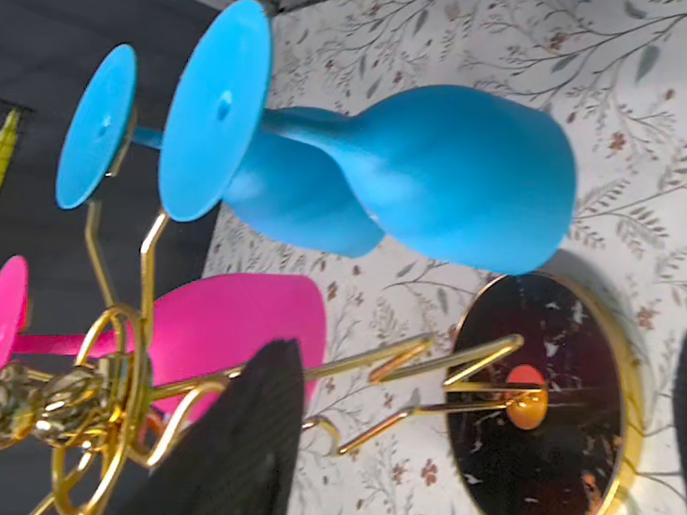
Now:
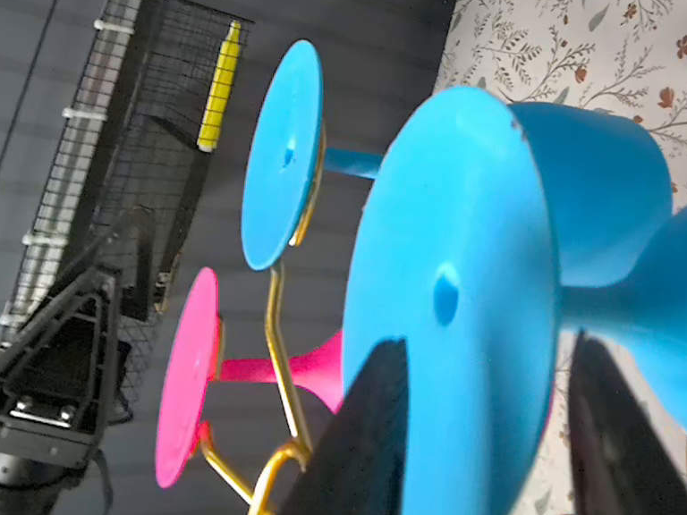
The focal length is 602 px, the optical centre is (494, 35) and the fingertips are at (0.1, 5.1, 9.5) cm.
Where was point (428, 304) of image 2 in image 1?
[219, 122]
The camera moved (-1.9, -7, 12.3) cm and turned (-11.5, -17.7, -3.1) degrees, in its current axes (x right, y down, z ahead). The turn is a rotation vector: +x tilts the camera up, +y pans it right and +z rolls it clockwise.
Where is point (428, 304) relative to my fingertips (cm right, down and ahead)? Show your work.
Match in image 1: (219, 122)
Lens distortion: small
Corrected for the turn = (219, 122) rotated by (11.5, 17.7, 3.1) degrees = (422, -11)
Disparity in y = -11 − 304 = -315 px
Pixels from centre = -11 − 35 = -46 px
Depth = (focal length × move down − pixels from centre × move ahead) ÷ disparity = (602 × (-7) − (-46) × 12.3) ÷ (-315) = (-4214 − (-565.8)) ÷ (-315) = -3648.2 ÷ (-315) = 11.6 cm
Right of the camera ≈ -1.3 cm
Down from the camera ≈ 4.8 cm
Offset = (right, down, depth) − fingertips = (-1.3, 4.8, 11.6) − (0.1, 5.1, 9.5) = (-1.4, -0.3, 2.1) cm
Between the fingers? no
